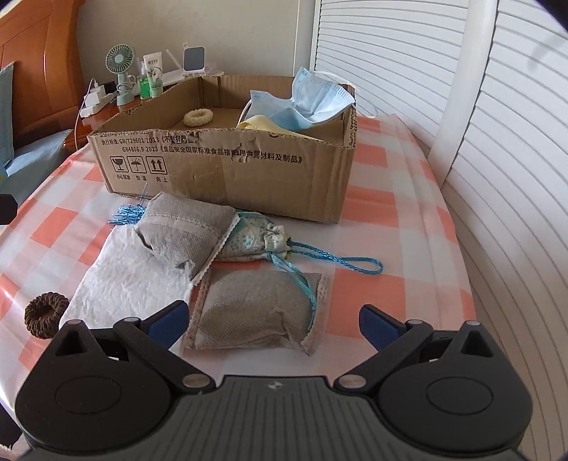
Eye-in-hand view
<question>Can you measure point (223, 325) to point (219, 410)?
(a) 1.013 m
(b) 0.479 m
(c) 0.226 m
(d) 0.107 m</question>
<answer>(d) 0.107 m</answer>
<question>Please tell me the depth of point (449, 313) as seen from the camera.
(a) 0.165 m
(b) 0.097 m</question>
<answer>(a) 0.165 m</answer>
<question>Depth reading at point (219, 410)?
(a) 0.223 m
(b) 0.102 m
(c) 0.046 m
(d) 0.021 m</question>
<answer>(c) 0.046 m</answer>
